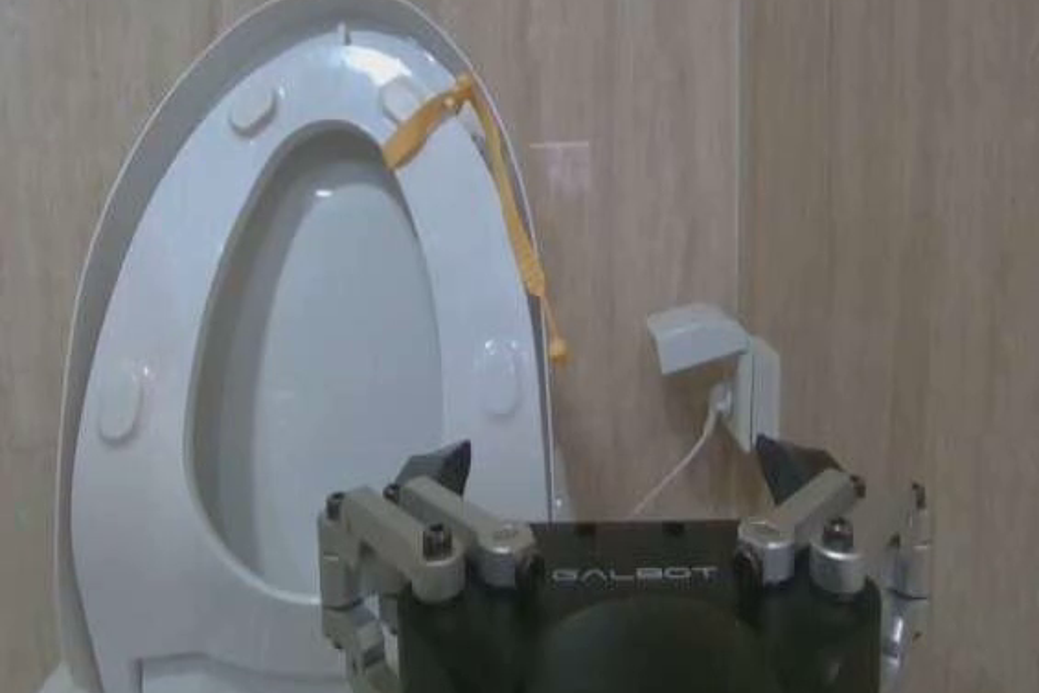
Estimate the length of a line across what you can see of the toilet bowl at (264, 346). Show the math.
Physical size ≈ 32.4 cm
Edge pixels: (71, 349), (546, 344)
Size in pixels = √((546 - 71)² + (349 - 344)²) = 475 px
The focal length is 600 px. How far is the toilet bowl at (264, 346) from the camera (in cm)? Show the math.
Depth = focal length × physical size / size in pixels = 600 × 32.4 / 475 = 40.9 cm
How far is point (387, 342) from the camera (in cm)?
45.6
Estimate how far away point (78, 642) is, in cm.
40.2
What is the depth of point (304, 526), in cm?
44.8
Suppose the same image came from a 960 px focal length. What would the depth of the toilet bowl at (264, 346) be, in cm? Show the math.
Depth = focal length × physical size / size in pixels = 960 × 32.4 / 475 = 65.5 cm
